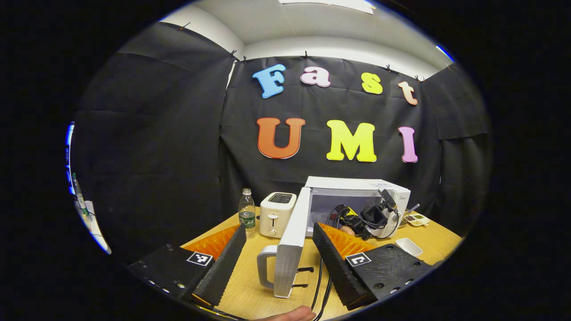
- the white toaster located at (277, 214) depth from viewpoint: 44.2cm
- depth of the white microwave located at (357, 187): 42.5cm
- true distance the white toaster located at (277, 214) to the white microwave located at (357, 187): 28.4cm
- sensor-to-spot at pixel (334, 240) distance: 10.0cm
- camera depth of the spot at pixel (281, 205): 45.4cm
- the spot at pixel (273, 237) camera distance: 45.5cm
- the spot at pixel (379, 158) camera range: 76.9cm
